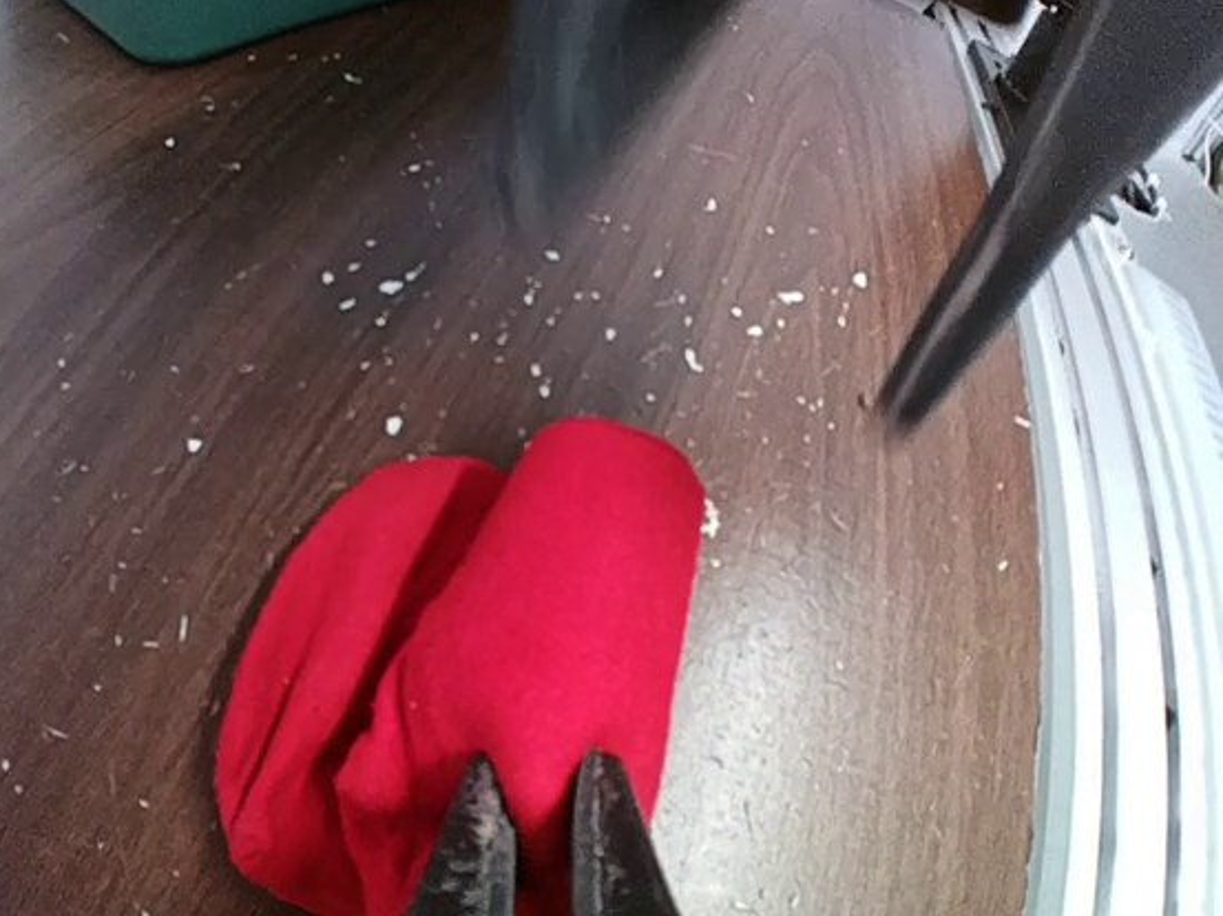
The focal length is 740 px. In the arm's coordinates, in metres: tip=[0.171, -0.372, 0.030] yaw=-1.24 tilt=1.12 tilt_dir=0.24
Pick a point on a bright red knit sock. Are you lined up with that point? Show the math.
Bright red knit sock: pixel (516, 629)
Going straight down, the gripper lands at: (542, 786)
Offset right in the image ≈ -0.006 m
Offset up in the image ≈ 0.018 m
Image right, in the arm's axes = (cos(yaw), sin(yaw)) = (cos(-1.24), sin(-1.24)) = (0.325, -0.946)
Image up, in the arm's axes = (-sin(yaw), cos(yaw)) = (0.946, 0.325)
Move = offset right × image right + offset up × image up = -0.006 × (0.325, -0.946) + 0.018 × (0.946, 0.325) = (0.015, 0.012) m
New position = tip + move = (0.171, -0.372) + (0.015, 0.012) = (0.186, -0.360) m
Distance to move = √(0.015² + 0.012²) = 0.019 m
Lined up (within 0.02 m)? 0.019 < 0.02, so yes
